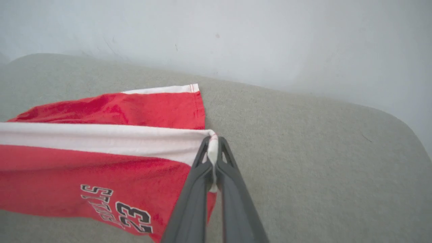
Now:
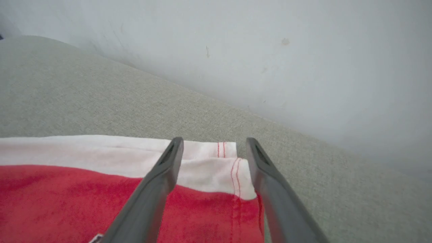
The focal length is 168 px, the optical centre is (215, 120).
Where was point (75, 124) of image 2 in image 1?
[116, 89]
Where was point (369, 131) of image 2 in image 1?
[281, 73]
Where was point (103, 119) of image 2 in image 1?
[130, 85]
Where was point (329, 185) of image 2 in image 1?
[251, 95]
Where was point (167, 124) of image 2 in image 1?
[167, 82]
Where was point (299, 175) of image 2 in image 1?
[235, 92]
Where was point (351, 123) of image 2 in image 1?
[271, 71]
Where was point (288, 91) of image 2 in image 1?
[233, 59]
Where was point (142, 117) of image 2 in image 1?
[152, 81]
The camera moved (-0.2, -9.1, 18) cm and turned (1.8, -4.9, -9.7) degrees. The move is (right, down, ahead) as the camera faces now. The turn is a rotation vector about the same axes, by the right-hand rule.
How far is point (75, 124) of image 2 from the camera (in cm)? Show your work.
Match in image 1: (116, 89)
Lens distortion: small
With the camera's turn undone = (116, 89) rotated by (-1.8, 4.9, 9.7) degrees = (141, 81)
Parallax in x = 141 - 75 = 66 px
Pixels from centre = 141 - 215 = -74 px
Depth = (focal length · move right - pixels from centre · move ahead) / parallax = (168 · (-0.2) - (-74) · 18) / 66 = (-33.6 - (-1332)) / 66 = 1298.4 / 66 = 19.7 cm
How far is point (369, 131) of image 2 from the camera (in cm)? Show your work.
Match in image 1: (281, 73)
Lens distortion: too large to triangulate
Depth by eye ≈ 24.0 cm
